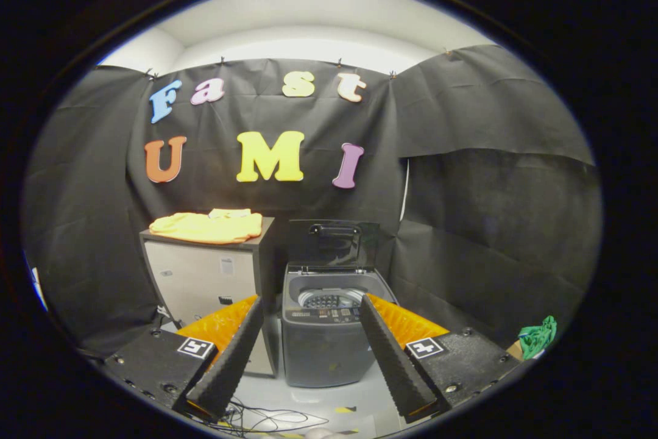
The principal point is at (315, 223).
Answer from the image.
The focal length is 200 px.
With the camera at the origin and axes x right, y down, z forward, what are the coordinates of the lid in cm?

(6.5, 8.7, 73.2)

